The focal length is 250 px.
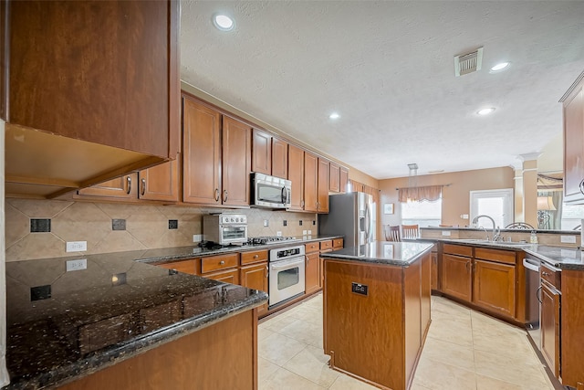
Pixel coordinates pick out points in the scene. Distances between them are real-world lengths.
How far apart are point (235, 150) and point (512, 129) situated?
158 inches

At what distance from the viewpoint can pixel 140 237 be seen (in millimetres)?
2357

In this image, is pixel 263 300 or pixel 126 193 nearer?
pixel 263 300

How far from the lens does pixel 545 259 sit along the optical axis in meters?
2.00

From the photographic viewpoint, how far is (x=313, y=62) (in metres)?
2.14

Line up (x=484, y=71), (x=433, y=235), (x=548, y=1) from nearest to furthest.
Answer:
(x=548, y=1) < (x=484, y=71) < (x=433, y=235)

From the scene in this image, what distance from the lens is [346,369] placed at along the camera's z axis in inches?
75.4

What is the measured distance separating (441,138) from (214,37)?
3818 mm

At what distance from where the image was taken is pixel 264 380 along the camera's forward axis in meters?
1.86

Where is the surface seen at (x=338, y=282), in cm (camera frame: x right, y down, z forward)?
(36, 68, 195)

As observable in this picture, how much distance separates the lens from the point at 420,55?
2.03 metres

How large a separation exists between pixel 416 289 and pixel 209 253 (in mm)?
1786

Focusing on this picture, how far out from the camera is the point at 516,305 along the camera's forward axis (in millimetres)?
2719

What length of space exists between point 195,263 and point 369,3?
2296 mm

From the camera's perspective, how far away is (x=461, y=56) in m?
2.03

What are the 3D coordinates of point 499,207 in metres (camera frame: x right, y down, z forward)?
(5.35, 0.33, 6.50)

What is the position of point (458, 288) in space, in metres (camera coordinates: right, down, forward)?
(2.22, 1.24, 3.36)

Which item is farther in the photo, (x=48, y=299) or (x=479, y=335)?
(x=479, y=335)

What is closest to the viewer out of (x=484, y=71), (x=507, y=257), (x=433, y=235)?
(x=484, y=71)

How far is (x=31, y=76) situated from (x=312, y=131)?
363 centimetres

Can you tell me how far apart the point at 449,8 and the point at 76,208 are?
9.89ft

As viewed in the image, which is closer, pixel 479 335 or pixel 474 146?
pixel 479 335

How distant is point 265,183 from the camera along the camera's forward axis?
10.5ft
